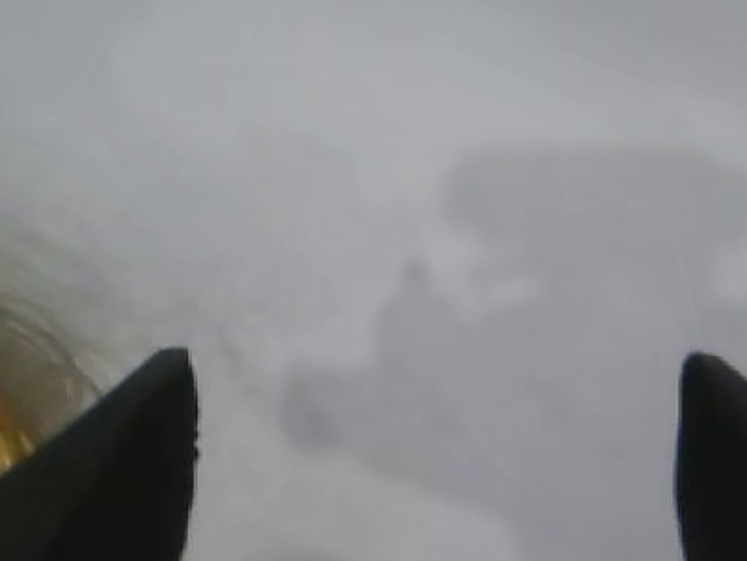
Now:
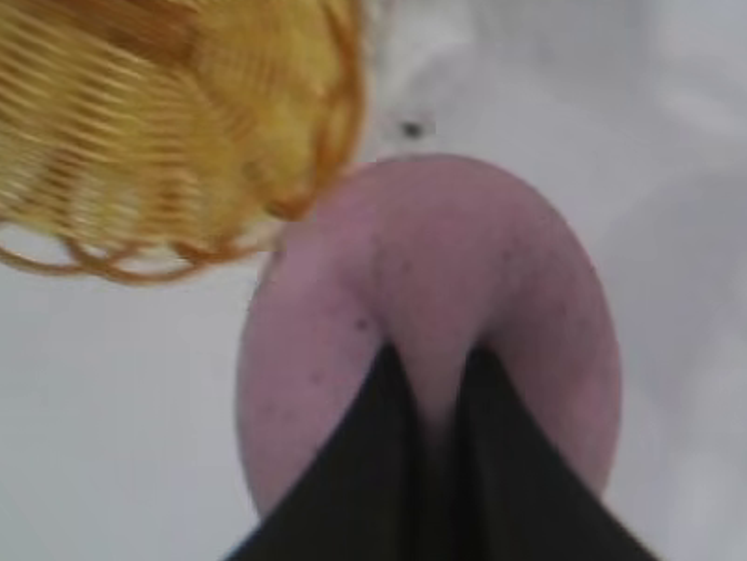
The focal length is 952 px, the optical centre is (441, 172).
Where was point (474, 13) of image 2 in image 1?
hidden
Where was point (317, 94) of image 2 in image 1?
hidden
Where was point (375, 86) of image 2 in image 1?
hidden
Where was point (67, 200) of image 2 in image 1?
out of view
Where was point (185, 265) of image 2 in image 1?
out of view
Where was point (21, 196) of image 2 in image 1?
out of view
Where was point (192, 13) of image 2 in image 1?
out of view
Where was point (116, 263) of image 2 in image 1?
out of view
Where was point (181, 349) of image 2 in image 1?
out of view
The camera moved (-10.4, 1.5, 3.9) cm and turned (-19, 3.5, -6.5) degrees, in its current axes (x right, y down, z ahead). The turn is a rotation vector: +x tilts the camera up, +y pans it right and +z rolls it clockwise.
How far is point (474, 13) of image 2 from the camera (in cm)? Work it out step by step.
In image 1: hidden, so can't triangulate
Depth ≈ 24.6 cm
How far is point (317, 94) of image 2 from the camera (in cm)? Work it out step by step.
In image 1: hidden, so can't triangulate
Depth ≈ 22.8 cm
